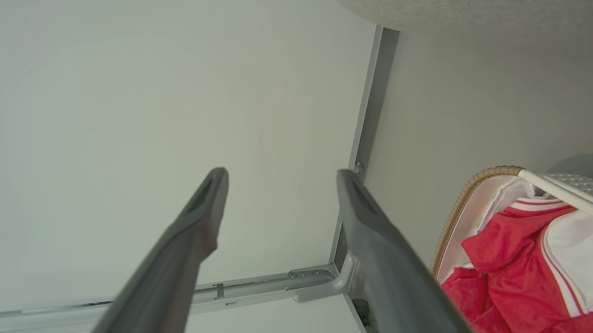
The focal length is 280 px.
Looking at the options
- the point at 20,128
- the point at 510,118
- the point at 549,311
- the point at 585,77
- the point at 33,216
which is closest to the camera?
the point at 549,311

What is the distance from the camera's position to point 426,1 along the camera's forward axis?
8.84 inches

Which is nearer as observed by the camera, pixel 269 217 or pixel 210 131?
pixel 210 131

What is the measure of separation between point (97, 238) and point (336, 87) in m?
0.80

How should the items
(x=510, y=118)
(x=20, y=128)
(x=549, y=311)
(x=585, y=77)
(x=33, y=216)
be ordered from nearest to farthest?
(x=549, y=311), (x=585, y=77), (x=510, y=118), (x=20, y=128), (x=33, y=216)

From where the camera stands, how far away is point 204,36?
0.64 meters

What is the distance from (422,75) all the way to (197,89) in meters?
0.52

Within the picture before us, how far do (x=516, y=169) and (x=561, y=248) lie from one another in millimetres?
96

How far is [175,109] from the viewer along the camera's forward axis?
68.8 cm

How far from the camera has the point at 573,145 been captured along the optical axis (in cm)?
37.6

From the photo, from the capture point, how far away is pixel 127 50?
59.5cm

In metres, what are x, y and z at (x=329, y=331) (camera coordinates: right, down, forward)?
(0.098, 0.498, 0.842)

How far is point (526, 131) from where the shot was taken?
1.437ft

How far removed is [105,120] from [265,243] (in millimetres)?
618

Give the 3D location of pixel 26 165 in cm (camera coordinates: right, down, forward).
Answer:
(-65.8, -0.5, 62.1)

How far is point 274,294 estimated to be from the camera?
0.95 metres

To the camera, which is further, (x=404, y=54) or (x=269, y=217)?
(x=269, y=217)

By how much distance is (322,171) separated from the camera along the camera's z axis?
896 millimetres

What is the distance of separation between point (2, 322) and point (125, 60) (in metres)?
0.90

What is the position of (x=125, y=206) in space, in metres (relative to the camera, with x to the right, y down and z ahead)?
(-0.479, 0.112, 0.751)

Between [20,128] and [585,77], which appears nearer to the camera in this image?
[585,77]

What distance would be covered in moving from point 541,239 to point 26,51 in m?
0.92

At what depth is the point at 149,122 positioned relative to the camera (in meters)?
0.68
